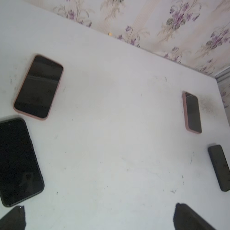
Q1. How long is a straight line from the fingertips to the pink phone case at (39,86)? Tell me briefly.
A1. My estimate: 32.9 cm.

Q2. How far away along the pointing direction is the black case at (12,161) from the gripper fingertips? Tell me briefly.
A2. I'd say 17.4 cm.

Q3. Relative to the hand, does the black case at (12,161) fall on the left or right? Tell me briefly.
A3. Easy: left.

